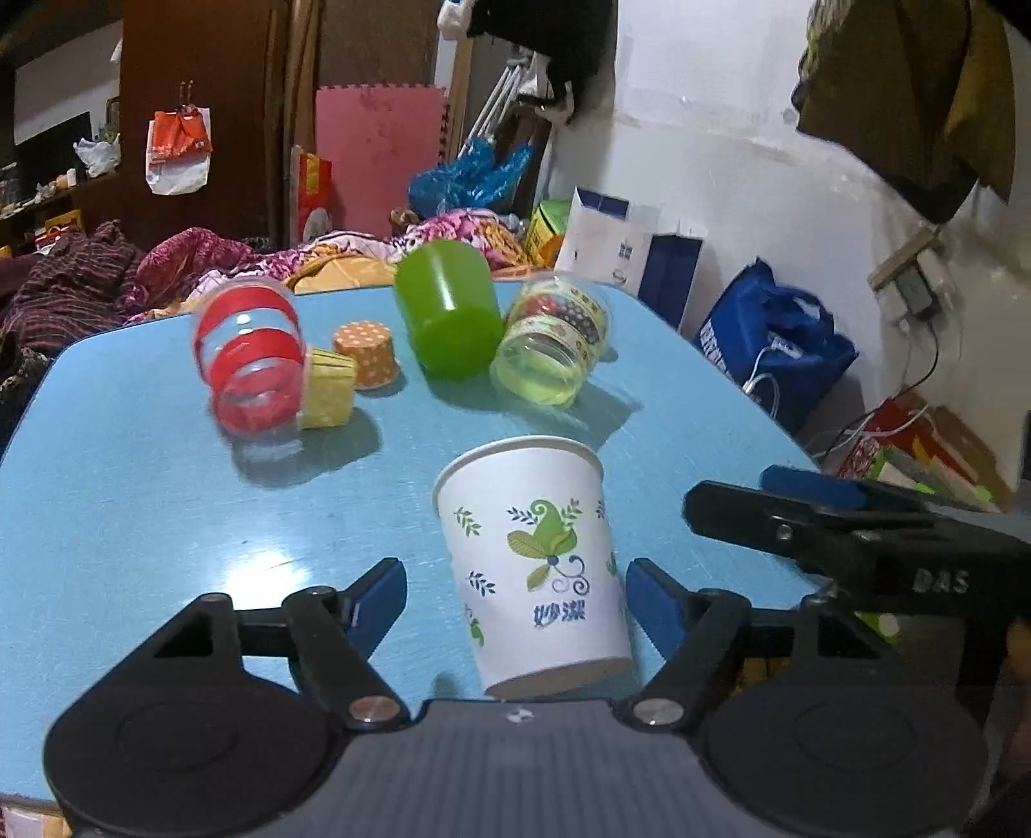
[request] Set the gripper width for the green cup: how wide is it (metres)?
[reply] about 0.061 m
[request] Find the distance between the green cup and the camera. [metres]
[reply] about 0.295 m
